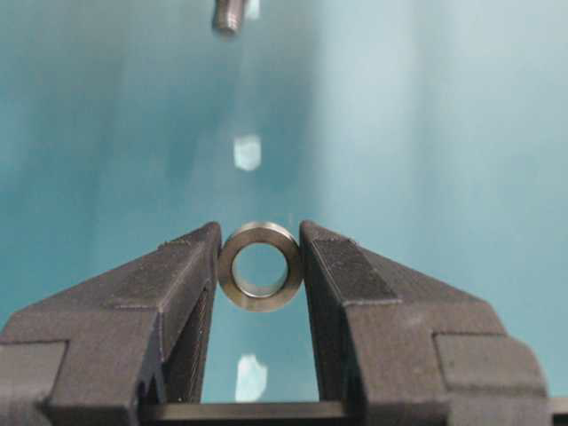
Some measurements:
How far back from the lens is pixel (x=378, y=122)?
Its depth is about 26.2 cm.
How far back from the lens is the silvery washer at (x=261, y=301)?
Its depth is about 15.5 cm.
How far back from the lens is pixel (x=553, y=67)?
Its depth is about 27.7 cm.
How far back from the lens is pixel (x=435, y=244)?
Its depth is about 24.1 cm.
